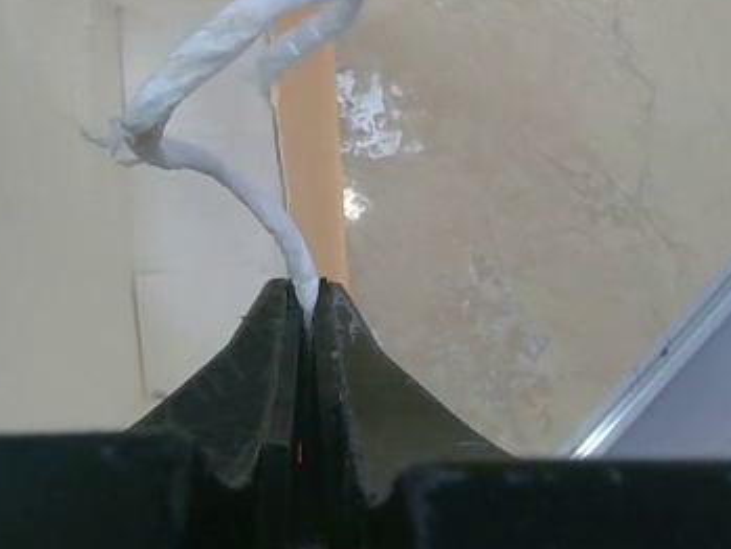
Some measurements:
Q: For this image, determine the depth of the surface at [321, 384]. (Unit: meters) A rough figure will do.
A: roughly 0.10 m
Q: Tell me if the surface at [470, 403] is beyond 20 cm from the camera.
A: yes
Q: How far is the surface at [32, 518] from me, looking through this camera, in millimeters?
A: roughly 32 mm
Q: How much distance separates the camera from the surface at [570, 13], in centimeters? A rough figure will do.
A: roughly 46 cm
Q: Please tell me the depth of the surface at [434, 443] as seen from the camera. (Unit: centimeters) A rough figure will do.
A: roughly 4 cm
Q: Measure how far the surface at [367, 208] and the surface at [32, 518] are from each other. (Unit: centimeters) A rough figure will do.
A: roughly 42 cm
